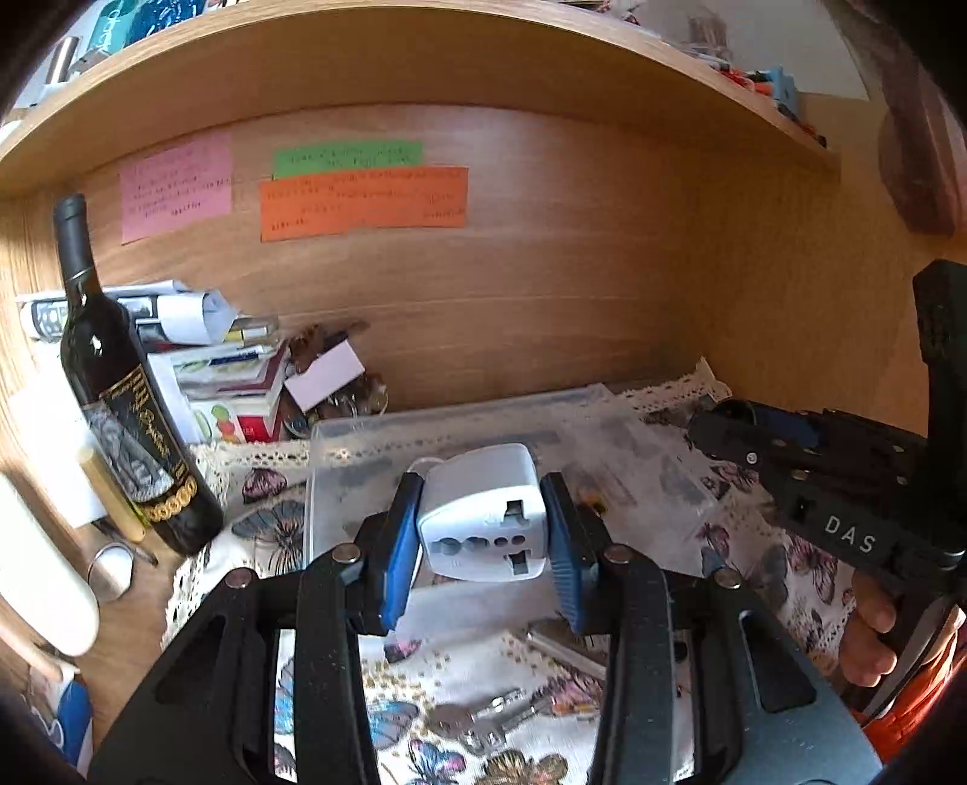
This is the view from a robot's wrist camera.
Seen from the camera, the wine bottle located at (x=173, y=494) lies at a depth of 0.194 meters.
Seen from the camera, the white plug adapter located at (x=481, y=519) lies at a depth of 0.098 meters.
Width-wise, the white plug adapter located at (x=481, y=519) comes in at 0.036 meters.
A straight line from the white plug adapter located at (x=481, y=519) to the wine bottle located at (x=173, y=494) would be 0.252 meters long.
